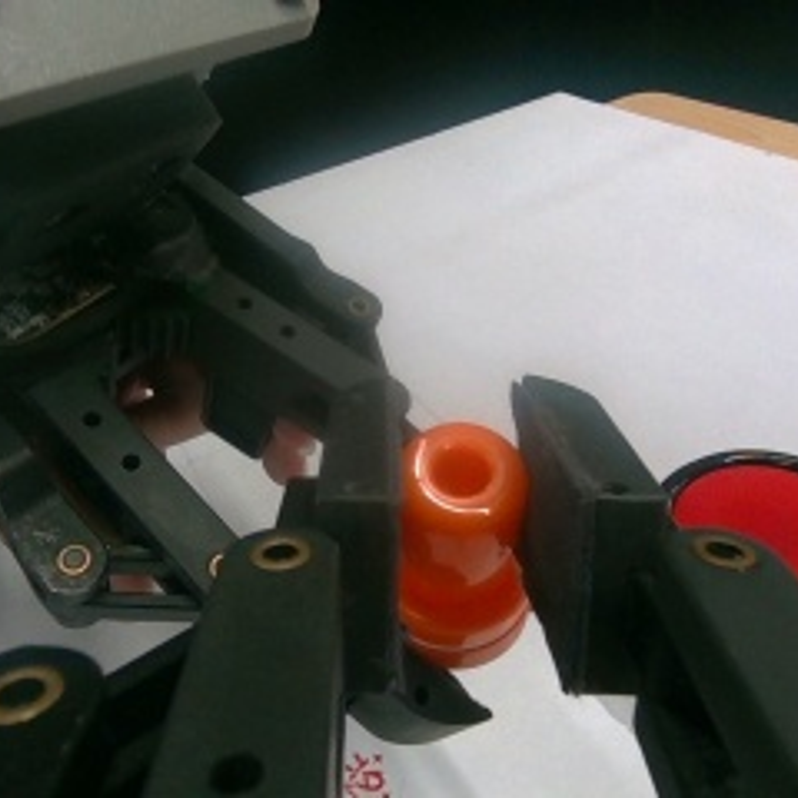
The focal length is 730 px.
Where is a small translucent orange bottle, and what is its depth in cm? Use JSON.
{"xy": [467, 473], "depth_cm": 9.4}
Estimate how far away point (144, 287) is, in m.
0.132
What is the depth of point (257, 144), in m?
0.666
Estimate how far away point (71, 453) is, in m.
0.117
